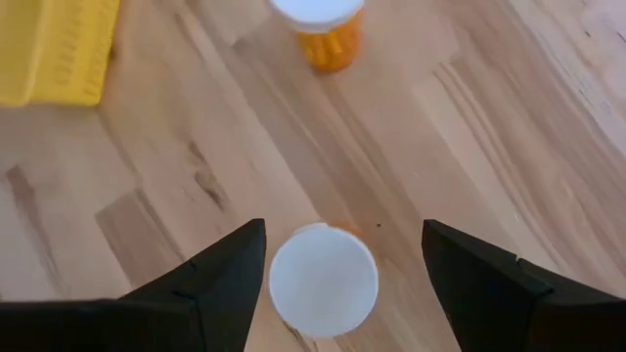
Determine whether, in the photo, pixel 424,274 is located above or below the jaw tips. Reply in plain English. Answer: In the photo, pixel 424,274 is below the jaw tips.
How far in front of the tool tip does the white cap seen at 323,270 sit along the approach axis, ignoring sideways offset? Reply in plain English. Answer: Around 1.1 cm to go.
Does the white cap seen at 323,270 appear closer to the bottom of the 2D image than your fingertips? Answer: Yes.
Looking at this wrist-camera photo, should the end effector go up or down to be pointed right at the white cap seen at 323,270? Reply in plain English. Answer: I'd say down.
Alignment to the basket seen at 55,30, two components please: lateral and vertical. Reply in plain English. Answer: Translate 14.9 cm to the left and 6.9 cm up.
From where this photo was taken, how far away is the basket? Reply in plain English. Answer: Its depth is about 16.5 cm.
